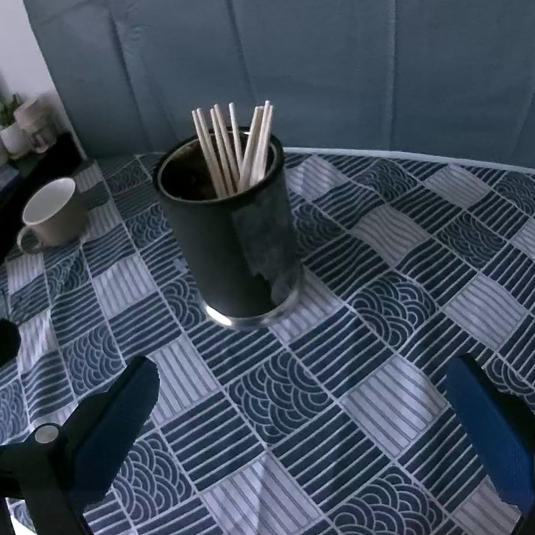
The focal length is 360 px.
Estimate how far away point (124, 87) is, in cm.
49.6
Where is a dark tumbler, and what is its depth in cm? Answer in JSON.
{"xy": [235, 242], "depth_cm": 27.2}
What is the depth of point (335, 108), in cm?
48.1
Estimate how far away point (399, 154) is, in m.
0.52
